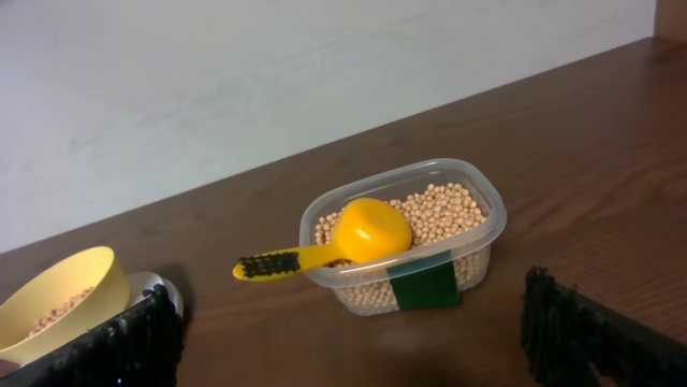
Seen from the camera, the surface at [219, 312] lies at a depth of 35cm.
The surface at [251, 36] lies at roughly 52cm from the camera.
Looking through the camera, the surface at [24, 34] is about 50cm away.
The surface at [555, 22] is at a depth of 55cm.
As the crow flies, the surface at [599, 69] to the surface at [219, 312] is 64cm.
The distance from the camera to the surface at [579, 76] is 54cm.
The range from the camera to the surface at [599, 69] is 54cm.
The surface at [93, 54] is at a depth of 52cm.
